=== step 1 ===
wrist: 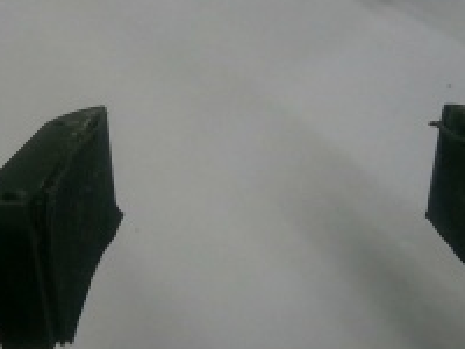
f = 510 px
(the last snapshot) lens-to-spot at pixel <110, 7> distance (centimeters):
23.1
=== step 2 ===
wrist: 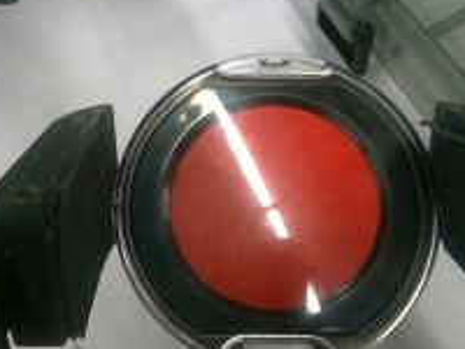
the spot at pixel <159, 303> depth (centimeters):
8.9
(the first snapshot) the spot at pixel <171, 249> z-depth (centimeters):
16.3
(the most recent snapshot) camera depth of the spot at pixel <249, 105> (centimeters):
9.3
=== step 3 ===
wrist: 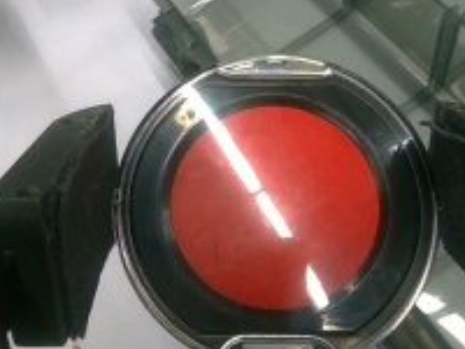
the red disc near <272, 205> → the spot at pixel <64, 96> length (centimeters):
15.5
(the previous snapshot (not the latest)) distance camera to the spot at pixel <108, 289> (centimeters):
16.6
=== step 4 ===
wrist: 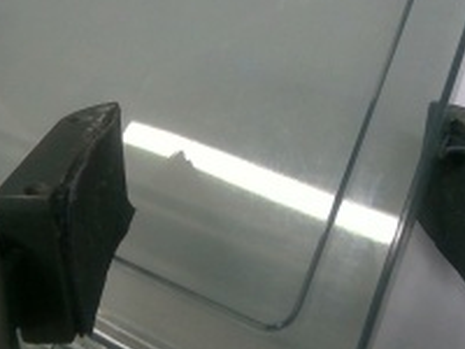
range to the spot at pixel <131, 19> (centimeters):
15.0
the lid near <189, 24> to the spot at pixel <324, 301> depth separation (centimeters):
4.0
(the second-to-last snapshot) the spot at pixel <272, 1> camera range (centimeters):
21.0
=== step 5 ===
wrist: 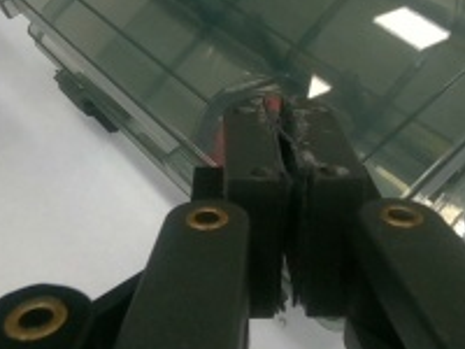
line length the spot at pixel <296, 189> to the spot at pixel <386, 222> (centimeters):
1.9
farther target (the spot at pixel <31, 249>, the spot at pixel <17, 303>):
spot at pixel <31, 249>
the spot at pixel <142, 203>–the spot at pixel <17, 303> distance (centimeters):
16.9
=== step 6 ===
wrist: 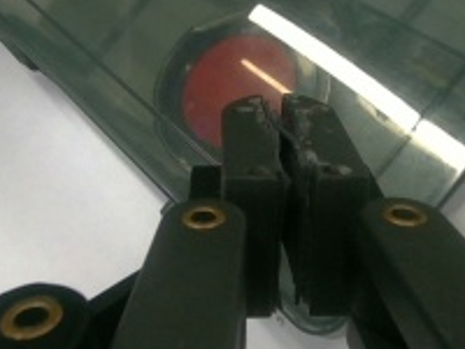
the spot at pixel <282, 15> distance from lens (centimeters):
17.2
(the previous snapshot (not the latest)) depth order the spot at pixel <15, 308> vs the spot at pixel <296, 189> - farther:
spot at pixel <296, 189>
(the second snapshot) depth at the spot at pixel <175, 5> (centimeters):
20.2
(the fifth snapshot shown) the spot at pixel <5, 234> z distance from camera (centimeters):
25.3
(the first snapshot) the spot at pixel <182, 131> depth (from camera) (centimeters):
18.4
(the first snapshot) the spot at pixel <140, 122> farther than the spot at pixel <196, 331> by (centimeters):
4.5
